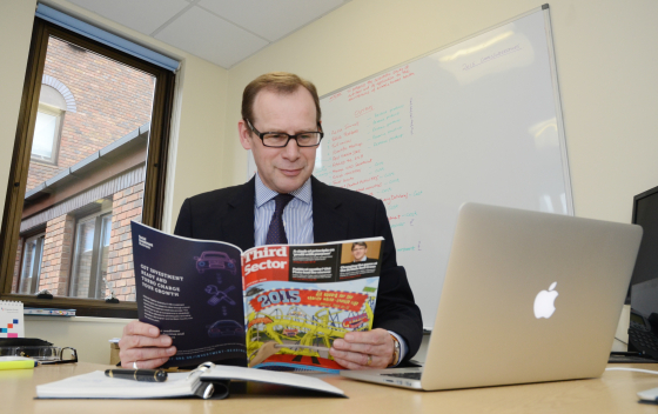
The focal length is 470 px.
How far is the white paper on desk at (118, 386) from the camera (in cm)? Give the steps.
Opposite edges: (38, 385), (198, 384)
Physical span ≈ 18.8 cm
Span in pixels = √((198 − 38)² + (385 − 384)²) = 160 px
Distance from the camera = focal length × physical span ÷ span in pixels = 470 × 18.8 ÷ 160 = 55.2 cm
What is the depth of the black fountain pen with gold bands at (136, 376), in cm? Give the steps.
Opposite edges: (104, 374), (167, 376)
Physical span ≈ 8.5 cm
Span in pixels = √((167 − 104)² + (376 − 374)²) = 63 px
Distance from the camera = focal length × physical span ÷ span in pixels = 470 × 8.5 ÷ 63 = 63.4 cm
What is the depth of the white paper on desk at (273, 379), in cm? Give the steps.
Opposite edges: (199, 373), (343, 391)
Physical span ≈ 17.8 cm
Span in pixels = √((343 − 199)² + (391 − 373)²) = 145 px
Distance from the camera = focal length × physical span ÷ span in pixels = 470 × 17.8 ÷ 145 = 57.7 cm
